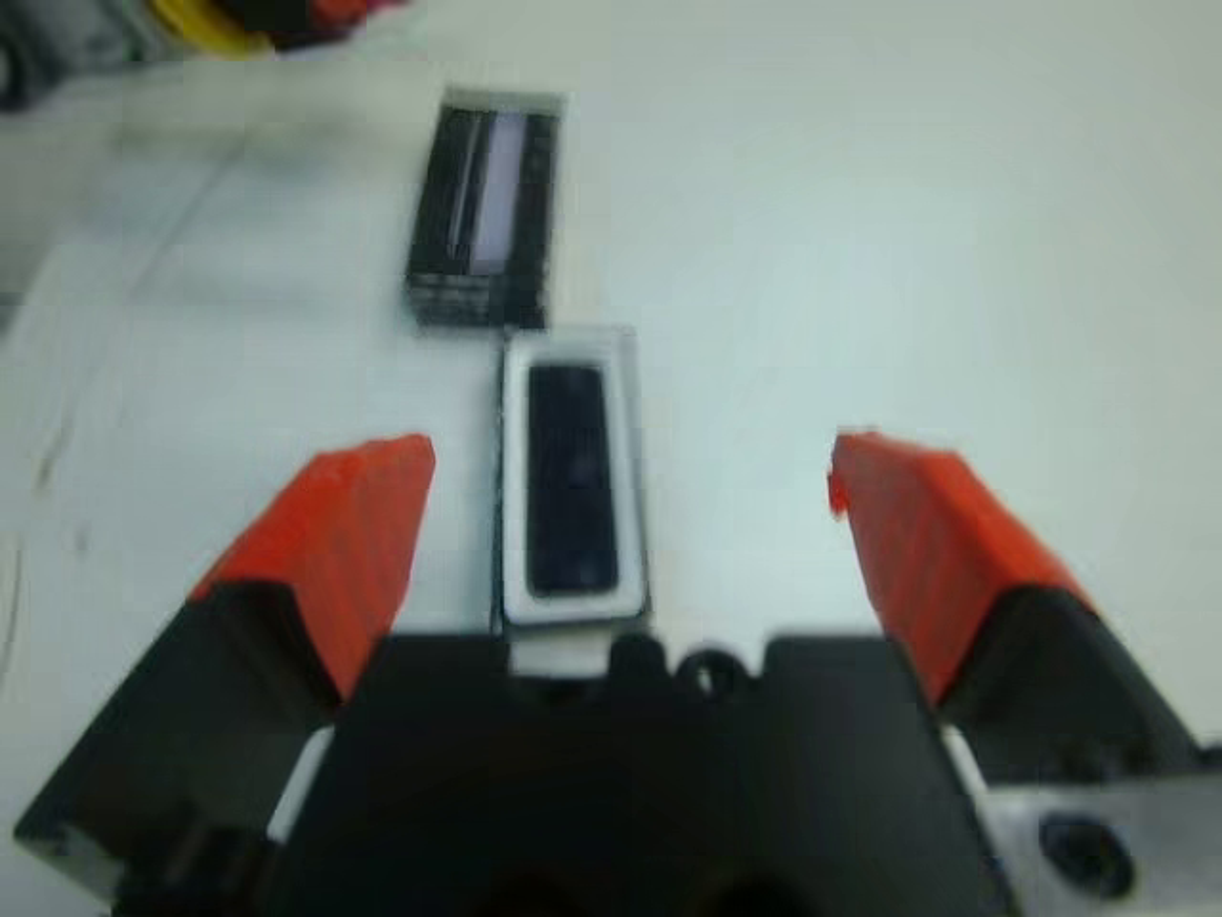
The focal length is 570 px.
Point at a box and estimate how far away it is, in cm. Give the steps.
Position in the image: (512, 501)
Endpoints: (501, 477), (642, 477)
Size in the image = 642 − 501 = 141 px
True size ≈ 4.6 cm
Distance from the camera = focal length × true size ÷ size in the image = 570 × 4.6 ÷ 141 = 18.6 cm
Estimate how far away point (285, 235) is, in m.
0.239
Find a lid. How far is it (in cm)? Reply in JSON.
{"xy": [487, 209], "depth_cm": 22.1}
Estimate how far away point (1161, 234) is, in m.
0.267
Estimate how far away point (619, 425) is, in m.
0.193
